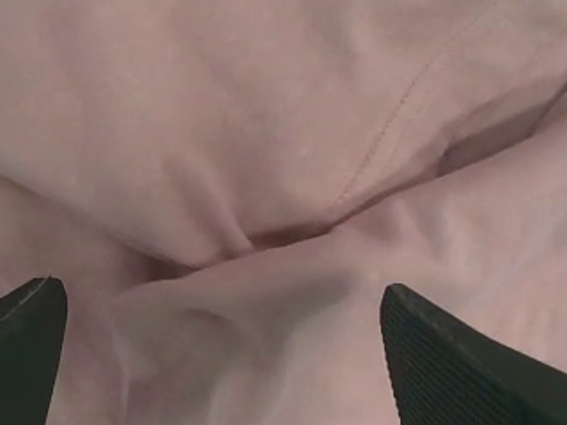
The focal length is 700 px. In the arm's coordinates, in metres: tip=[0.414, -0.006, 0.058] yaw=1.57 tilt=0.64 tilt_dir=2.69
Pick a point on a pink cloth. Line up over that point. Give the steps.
Pink cloth: at (231, 55)
Going straight down, the gripper lands at: (202, 276)
Error right in the picture ≈ 0.016 m
Error up in the picture ≈ 0.046 m
Picture right, in the arm's axes = (cos(yaw), sin(yaw)) = (cos(1.57), sin(1.57)) = (0.001, 1.000)
Picture up, in the arm's axes = (-sin(yaw), cos(yaw)) = (-1.000, 0.001)
Move = error right × picture right + error up × picture up = 0.016 × (0.001, 1.000) + 0.046 × (-1.000, 0.001) = (-0.046, 0.016) m
Target = tip + move = (0.414, -0.006) + (-0.046, 0.016) = (0.368, 0.010) m
Distance to move = √((-0.046)² + 0.016²) = 0.049 m
Lined up before moving (within 0.02 m)? 0.049 ≥ 0.02, so no
